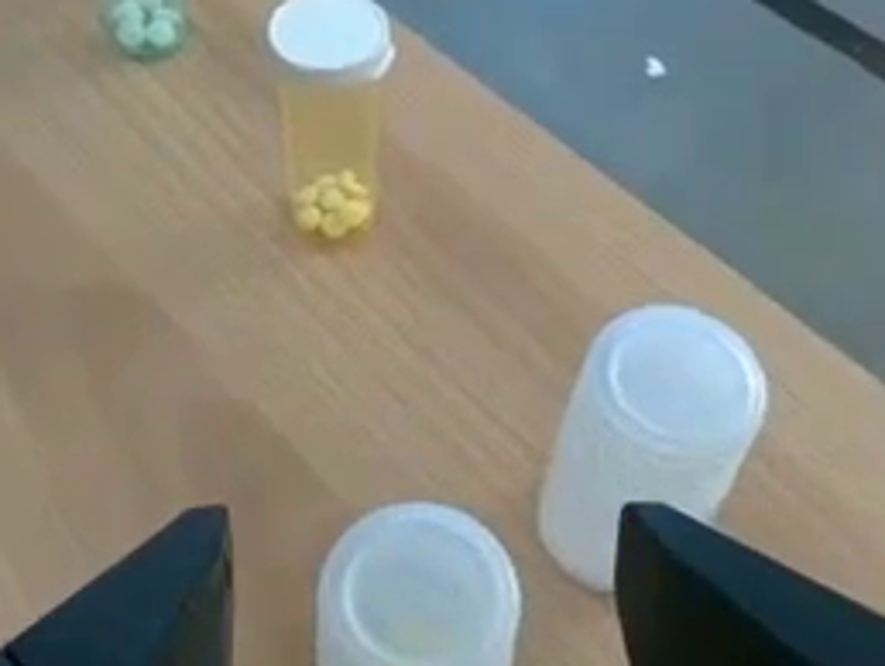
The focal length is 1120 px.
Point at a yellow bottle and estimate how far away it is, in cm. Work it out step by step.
Pixel: (327, 25)
Opposite edges: (282, 115), (382, 115)
Size in pixels = 382 - 282 = 100 px
Real size ≈ 2.3 cm
Depth = focal length * real size / size in pixels = 1120 * 2.3 / 100 = 25.8 cm
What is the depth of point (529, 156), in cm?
30.0
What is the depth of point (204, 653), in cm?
8.8
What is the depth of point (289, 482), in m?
0.248
